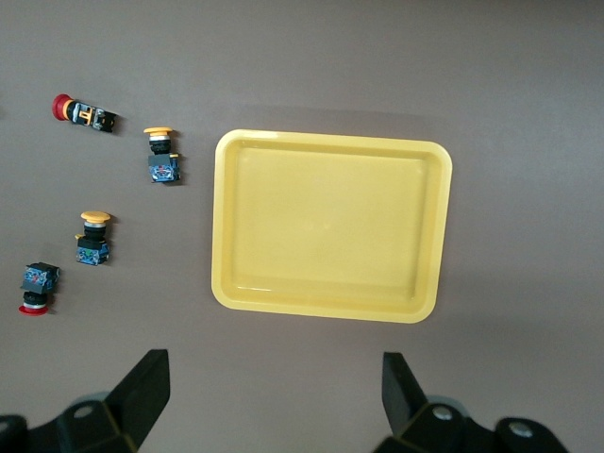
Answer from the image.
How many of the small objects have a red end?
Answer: Two
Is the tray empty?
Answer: Yes, it's empty
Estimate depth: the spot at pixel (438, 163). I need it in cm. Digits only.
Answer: 51.2
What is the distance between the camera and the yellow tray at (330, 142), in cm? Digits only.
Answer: 51.6
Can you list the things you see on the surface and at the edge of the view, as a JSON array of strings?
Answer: ["yellow tray", "two small objects with red ends", "two small objects with yellow-orange ends", "black gripper fingers"]
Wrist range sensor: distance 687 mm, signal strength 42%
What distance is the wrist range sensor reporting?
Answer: 687 mm
